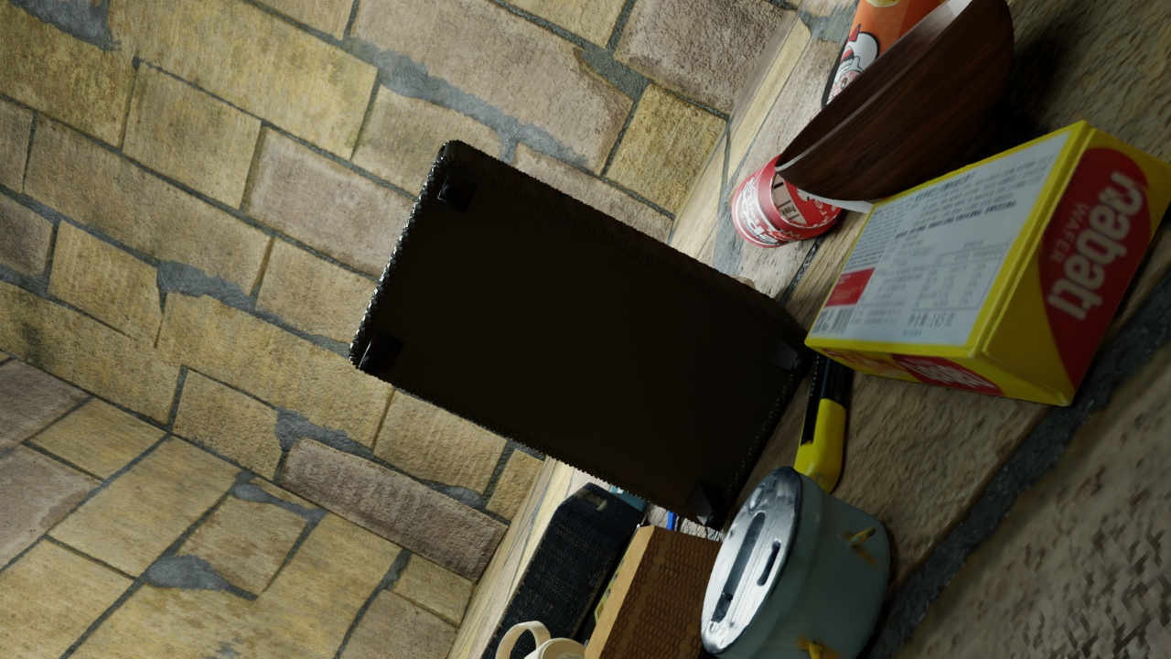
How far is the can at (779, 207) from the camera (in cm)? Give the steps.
Opposite edges: (746, 178), (817, 236)
Physical size ≈ 8.2 cm
Apparent size = sqrt((817 - 746)^2 + (236 - 178)^2) = 92 px
Focal length ≈ 840 px
Distance = focal length * physical size / apparent size = 840 * 8.2 / 92 = 74.9 cm
